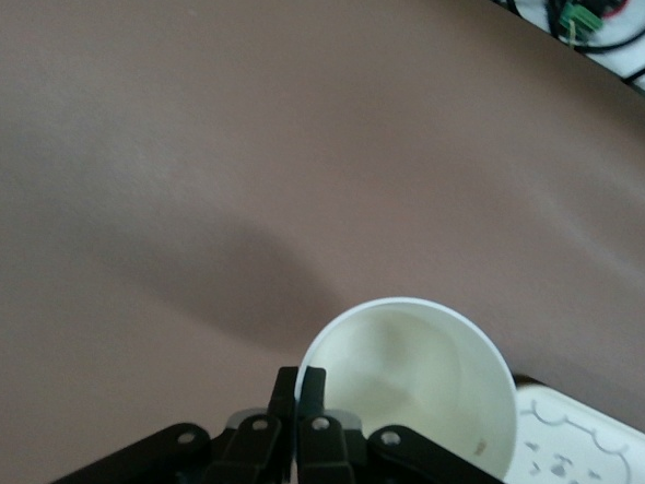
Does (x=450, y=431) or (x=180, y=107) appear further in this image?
(x=180, y=107)

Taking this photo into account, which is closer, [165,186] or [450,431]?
[450,431]

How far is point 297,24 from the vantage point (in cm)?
30.0

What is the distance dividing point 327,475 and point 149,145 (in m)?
0.265

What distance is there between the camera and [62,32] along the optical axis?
0.294 m

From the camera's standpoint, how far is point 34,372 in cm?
28.7

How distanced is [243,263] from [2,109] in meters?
0.195

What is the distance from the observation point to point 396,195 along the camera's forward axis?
30.0 centimetres

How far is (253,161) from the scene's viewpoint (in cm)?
29.7

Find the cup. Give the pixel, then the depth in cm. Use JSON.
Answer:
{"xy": [412, 390], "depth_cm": 20.2}

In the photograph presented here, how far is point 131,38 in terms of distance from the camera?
0.969 feet

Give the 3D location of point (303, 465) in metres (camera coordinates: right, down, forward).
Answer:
(-0.004, 0.050, 0.093)

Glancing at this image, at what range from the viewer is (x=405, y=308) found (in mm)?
183

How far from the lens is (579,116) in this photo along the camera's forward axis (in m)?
0.306

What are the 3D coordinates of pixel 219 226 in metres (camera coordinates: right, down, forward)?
(-0.072, -0.011, 0.295)

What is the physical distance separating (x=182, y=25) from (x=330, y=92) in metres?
0.114

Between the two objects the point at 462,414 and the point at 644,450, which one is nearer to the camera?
the point at 462,414

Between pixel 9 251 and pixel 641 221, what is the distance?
0.449m
